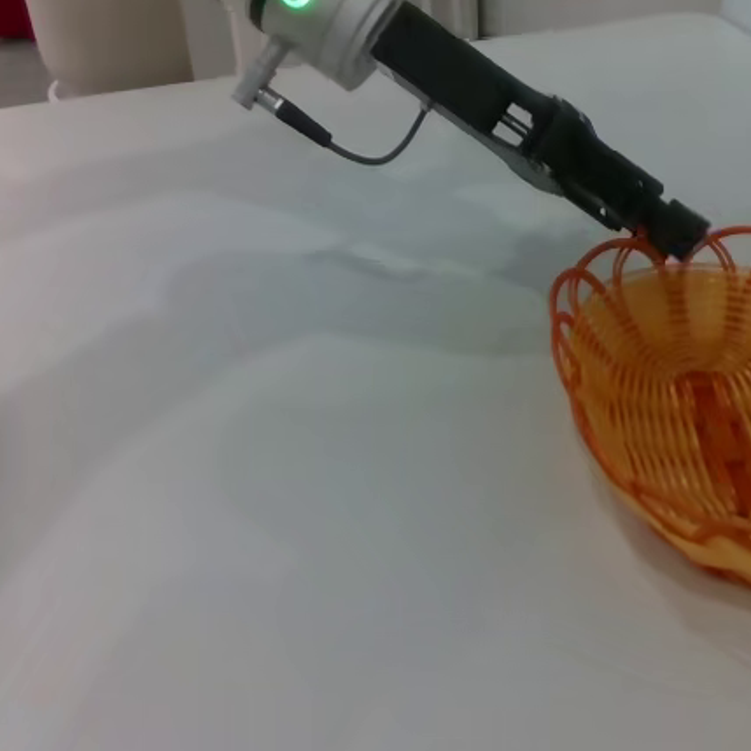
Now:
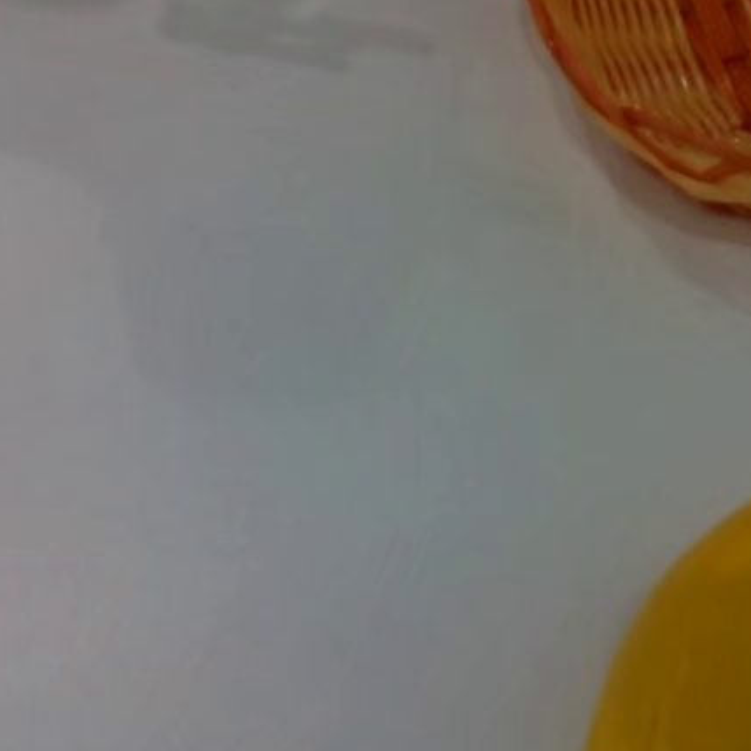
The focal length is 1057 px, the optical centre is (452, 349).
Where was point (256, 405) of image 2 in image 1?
[327, 687]
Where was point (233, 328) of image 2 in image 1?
[319, 625]
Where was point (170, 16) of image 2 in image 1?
[309, 395]
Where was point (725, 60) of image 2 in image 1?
[727, 463]
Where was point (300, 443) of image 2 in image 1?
[357, 721]
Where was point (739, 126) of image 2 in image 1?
[734, 513]
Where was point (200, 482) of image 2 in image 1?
[274, 743]
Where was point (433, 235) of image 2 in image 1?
[485, 570]
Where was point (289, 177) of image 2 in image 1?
[380, 517]
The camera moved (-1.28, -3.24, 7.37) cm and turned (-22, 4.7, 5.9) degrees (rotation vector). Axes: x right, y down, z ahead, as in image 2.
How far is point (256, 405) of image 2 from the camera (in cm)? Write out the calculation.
Match in image 1: (327, 687)
Lens distortion: small
Corrected for the turn = (327, 687) rotated by (22, -4.7, -5.9) degrees = (259, 287)
Disparity in y = 287 - 405 = -118 px
Pixels from centre = 287 - 349 = -62 px
Depth = (focal length · move down - pixels from centre · move ahead) / disparity = (1057 · (-3.24) - (-62) · 7.37) / (-118) = (-3424.68 - (-456.94)) / (-118) = -2967.74 / (-118) = 25.2 cm
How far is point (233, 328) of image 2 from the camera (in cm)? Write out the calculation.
Match in image 1: (319, 625)
Lens distortion: small
Corrected for the turn = (319, 625) rotated by (22, -4.7, -5.9) degrees = (242, 230)
Disparity in y = 230 - 328 = -98 px
Pixels from centre = 230 - 349 = -119 px
Depth = (focal length · move down - pixels from centre · move ahead) / disparity = (1057 · (-3.24) - (-119) · 7.37) / (-98) = (-3424.68 - (-877.03)) / (-98) = -2547.65 / (-98) = 26.0 cm
